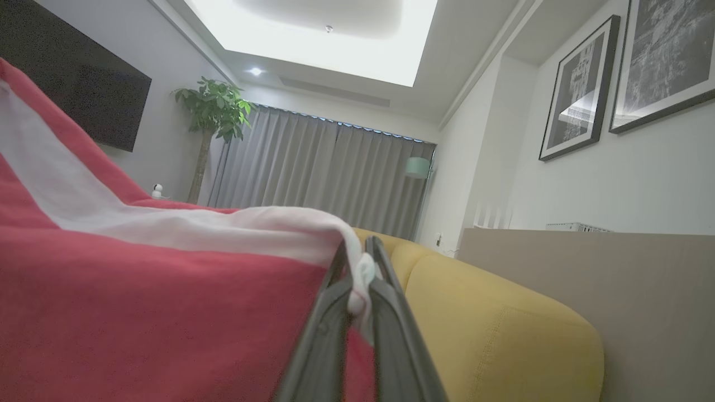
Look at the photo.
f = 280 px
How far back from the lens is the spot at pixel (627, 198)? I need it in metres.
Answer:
Roughly 0.98 meters.
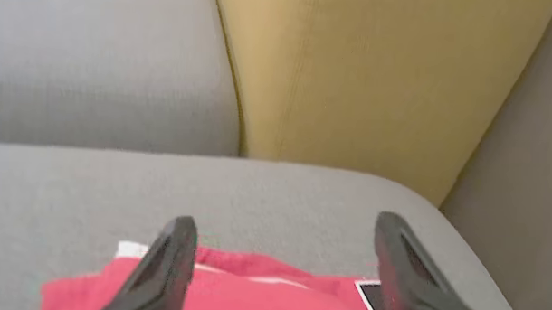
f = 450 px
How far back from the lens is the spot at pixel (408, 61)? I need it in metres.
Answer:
Roughly 0.50 meters.
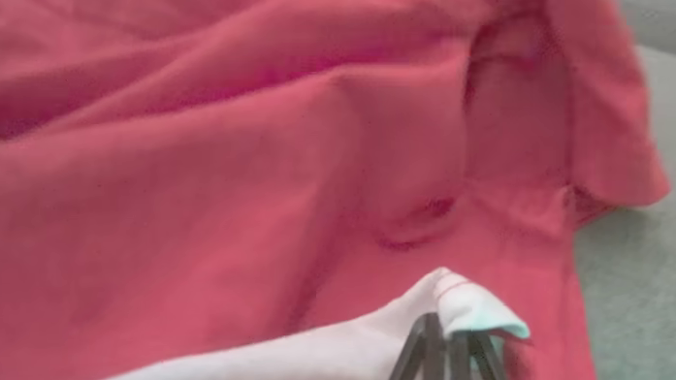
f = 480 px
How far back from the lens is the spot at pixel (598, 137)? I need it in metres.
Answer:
Roughly 0.13 meters.
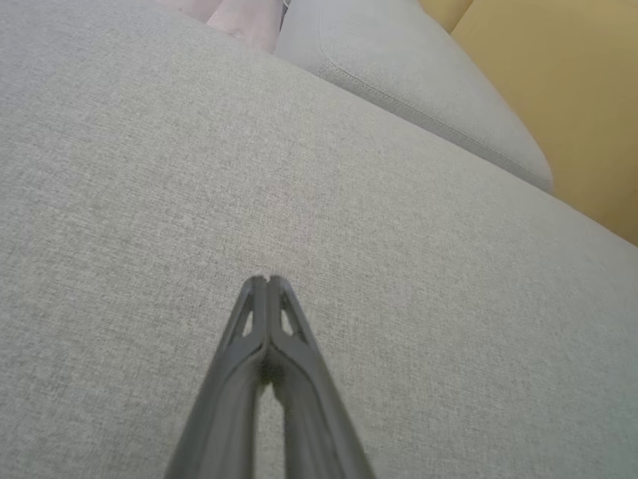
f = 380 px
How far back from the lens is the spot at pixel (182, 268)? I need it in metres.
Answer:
Roughly 0.16 meters.
